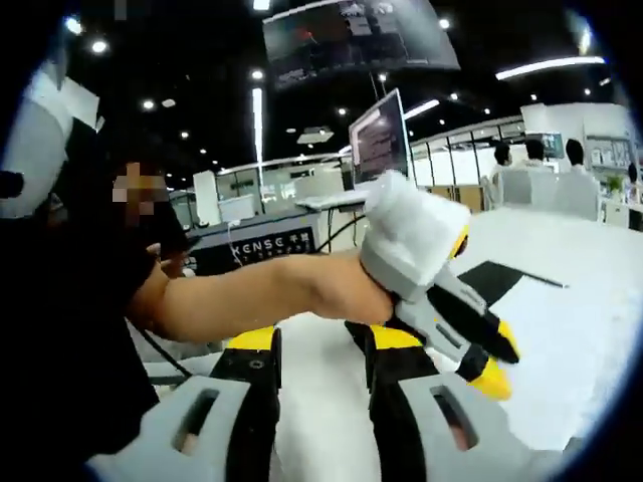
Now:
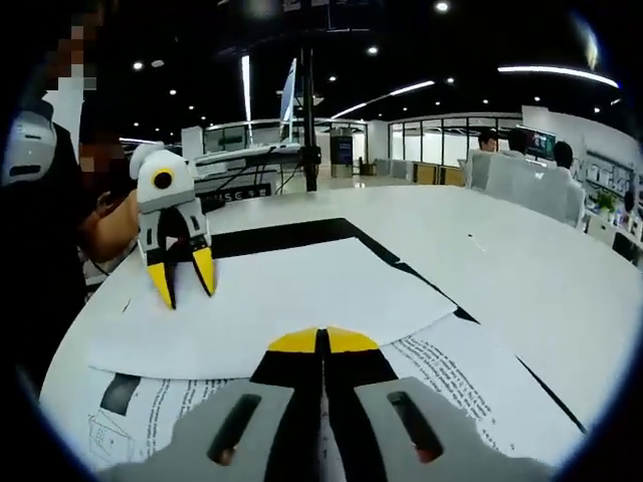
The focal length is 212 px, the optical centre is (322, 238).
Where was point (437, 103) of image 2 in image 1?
[441, 122]
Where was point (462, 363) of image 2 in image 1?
out of view
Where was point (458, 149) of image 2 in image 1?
[467, 165]
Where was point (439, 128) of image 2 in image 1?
[445, 146]
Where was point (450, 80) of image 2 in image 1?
[454, 96]
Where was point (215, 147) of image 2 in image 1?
[228, 191]
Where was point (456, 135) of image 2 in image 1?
[462, 151]
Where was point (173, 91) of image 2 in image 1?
[185, 134]
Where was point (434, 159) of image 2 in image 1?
[446, 180]
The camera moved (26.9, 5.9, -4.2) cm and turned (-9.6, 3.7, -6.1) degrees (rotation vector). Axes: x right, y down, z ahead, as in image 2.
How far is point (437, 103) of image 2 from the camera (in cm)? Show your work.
Match in image 1: (441, 122)
Lens distortion: too large to triangulate
Estimated depth ≈ 410.8 cm
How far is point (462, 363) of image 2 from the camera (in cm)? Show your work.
Match in image 1: out of view, so can't triangulate
Estimated depth ≈ 8.9 cm
